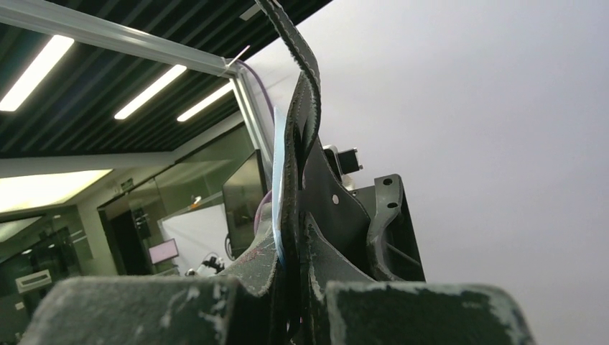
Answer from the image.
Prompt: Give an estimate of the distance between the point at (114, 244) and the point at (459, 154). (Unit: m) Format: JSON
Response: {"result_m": 5.220}

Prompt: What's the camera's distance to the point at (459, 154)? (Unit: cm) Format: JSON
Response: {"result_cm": 55.6}

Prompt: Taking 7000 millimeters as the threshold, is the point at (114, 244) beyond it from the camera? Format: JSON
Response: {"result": false}

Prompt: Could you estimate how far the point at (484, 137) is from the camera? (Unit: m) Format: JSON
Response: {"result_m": 0.536}

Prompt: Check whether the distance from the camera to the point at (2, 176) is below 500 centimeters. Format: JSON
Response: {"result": true}

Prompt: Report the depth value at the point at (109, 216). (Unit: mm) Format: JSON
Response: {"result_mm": 4641}

